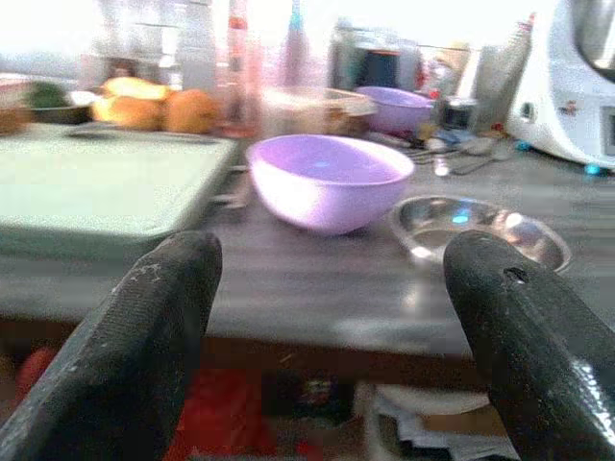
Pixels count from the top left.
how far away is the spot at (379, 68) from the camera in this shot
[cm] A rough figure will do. 78 centimetres
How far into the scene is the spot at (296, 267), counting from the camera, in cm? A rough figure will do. 30 centimetres
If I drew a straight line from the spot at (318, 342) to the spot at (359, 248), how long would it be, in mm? 101 millimetres
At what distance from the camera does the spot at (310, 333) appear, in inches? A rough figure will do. 10 inches
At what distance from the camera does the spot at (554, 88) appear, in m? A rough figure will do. 0.61 metres
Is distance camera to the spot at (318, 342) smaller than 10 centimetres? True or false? false
